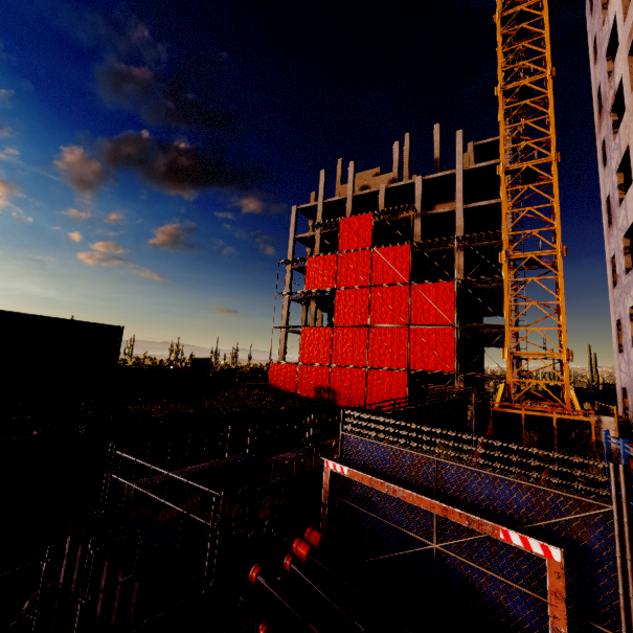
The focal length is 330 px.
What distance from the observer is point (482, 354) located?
1686 inches

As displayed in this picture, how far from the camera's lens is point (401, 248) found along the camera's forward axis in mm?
32025

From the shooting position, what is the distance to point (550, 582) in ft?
11.0

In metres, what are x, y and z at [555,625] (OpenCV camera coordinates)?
(2.34, 3.01, 3.28)

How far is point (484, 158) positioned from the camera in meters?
42.4

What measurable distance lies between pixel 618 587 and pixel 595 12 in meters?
34.0

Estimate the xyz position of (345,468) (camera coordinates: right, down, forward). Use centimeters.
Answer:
(51, 256, 570)

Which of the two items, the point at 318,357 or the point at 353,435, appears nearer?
the point at 353,435

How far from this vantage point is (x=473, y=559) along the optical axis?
4.27 meters

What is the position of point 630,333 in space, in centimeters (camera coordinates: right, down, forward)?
(1678, 88, 1747)

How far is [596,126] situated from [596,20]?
262 inches

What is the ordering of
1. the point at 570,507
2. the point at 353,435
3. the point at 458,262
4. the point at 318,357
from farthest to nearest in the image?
the point at 318,357 → the point at 458,262 → the point at 353,435 → the point at 570,507

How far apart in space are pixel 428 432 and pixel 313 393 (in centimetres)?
2251

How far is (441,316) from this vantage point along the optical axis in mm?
29020

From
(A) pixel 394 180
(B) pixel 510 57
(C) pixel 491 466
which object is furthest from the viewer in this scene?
(A) pixel 394 180

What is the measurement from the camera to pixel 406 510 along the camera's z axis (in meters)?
5.11

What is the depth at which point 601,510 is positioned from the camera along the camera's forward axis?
3.33m

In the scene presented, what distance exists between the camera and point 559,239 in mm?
15929

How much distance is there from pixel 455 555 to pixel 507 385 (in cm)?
1395

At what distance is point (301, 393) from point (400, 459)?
30748 millimetres

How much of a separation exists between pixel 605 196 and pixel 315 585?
2793cm

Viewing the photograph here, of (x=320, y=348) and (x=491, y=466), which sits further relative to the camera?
(x=320, y=348)

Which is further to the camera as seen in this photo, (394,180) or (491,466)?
(394,180)
